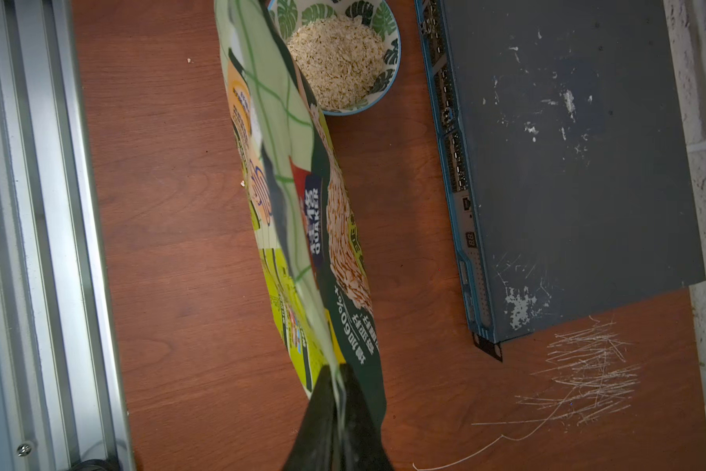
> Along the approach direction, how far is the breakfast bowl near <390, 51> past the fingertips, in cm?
22.9 centimeters
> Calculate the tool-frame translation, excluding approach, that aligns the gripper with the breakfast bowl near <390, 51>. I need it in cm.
Right: 4.5 centimeters; up: 11.8 centimeters
